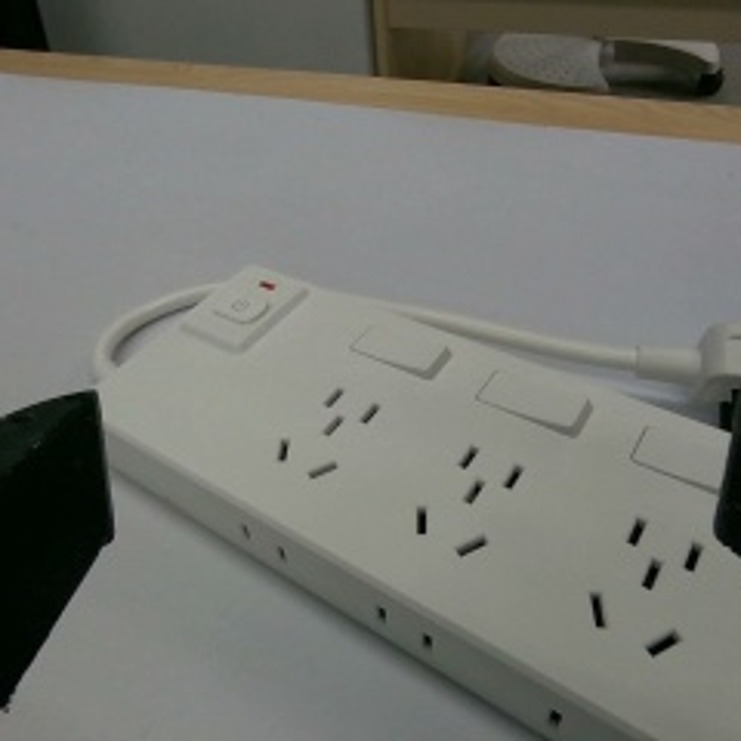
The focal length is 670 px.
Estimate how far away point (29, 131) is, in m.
0.429
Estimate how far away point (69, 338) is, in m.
0.268
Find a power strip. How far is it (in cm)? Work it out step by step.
Pixel: (461, 489)
Opposite edges: (458, 680), (572, 377)
Apparent span = √((572 − 458)² + (680 − 377)²) = 324 px
True span ≈ 8.8 cm
Distance from the camera = focal length × true span / apparent span = 670 × 8.8 / 324 = 18.2 cm
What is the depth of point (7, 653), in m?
0.068
